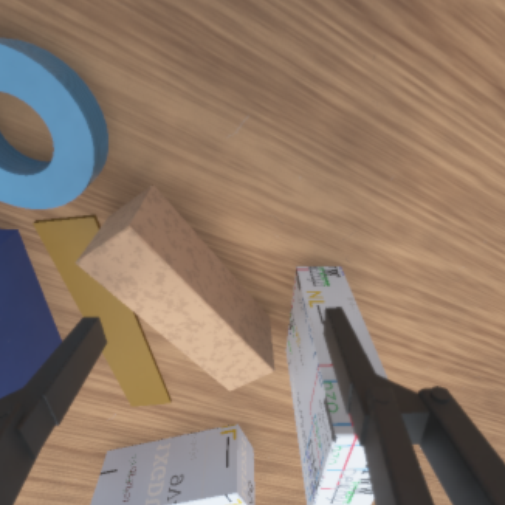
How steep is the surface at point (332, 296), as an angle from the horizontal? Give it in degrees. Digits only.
90
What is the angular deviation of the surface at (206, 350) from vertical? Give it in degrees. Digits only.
90
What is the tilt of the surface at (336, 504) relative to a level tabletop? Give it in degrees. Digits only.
0
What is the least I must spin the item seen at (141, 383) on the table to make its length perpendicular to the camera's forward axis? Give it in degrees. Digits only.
84
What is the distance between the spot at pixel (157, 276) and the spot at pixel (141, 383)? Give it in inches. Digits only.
5.6
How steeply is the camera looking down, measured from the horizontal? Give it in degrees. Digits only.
58
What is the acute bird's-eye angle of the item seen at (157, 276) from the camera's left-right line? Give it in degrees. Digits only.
56
